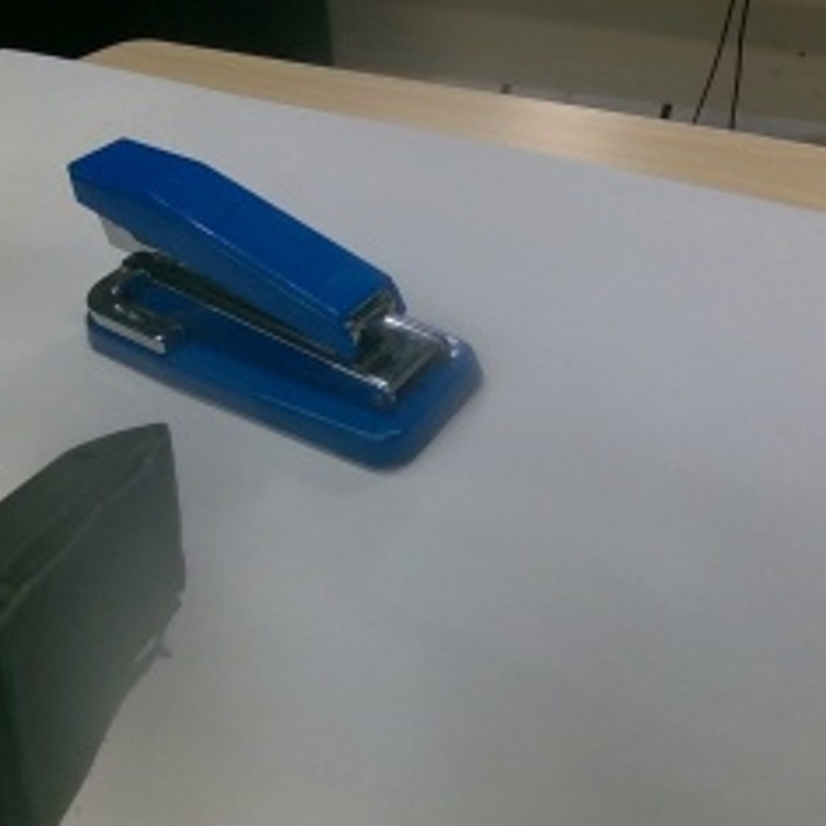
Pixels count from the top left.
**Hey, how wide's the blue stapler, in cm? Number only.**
5.9

